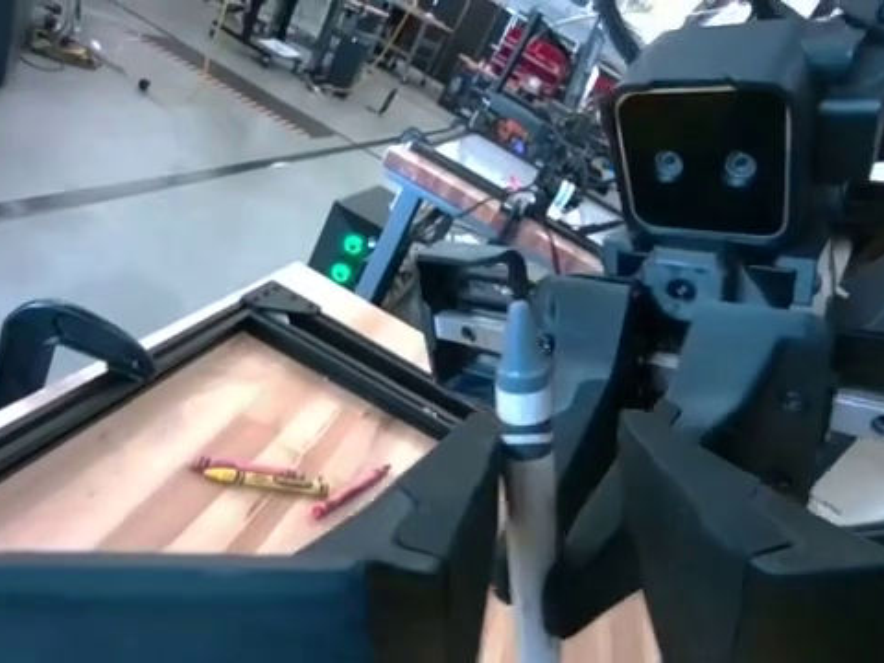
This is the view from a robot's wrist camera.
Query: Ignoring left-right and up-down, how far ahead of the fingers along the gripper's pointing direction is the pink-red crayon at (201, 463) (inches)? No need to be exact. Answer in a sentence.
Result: The axial distance from the jaws to the pink-red crayon at (201, 463) is 10 in.
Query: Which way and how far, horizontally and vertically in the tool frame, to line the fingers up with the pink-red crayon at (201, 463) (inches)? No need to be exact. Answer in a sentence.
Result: The sideways and vertical offset from the gripper's axis to the pink-red crayon at (201, 463) is 9 in left and 7 in down.
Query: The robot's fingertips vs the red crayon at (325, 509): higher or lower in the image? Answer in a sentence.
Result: The robot's fingertips are higher in the image.
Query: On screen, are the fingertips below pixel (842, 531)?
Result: No.
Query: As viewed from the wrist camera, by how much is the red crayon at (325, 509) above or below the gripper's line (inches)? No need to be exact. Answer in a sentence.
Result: The vertical component of the red crayon at (325, 509)'s offset from the gripper axis, in the wrist image, is 8 in down.
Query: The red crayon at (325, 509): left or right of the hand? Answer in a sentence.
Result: To center on the red crayon at (325, 509), the arm must translate left.
